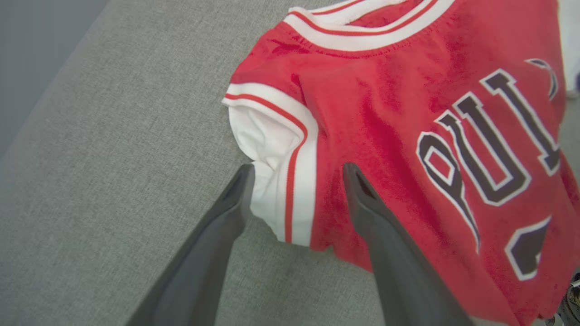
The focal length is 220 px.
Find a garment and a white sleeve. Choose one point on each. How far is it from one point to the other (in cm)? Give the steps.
Garment: at (409, 87), depth ≈ 14.0 cm
White sleeve: at (274, 127), depth ≈ 14.1 cm
Difference in the image plane ≈ 9.0 cm
Depth difference = 14.1 - 14.0 = 0.1 cm
Total distance = √(difference in the image plane² + depth difference²) = √(9.0² + 0.1²) = 9.0 cm
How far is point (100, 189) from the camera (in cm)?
15.2
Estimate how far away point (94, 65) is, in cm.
17.4
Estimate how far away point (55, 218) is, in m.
0.149
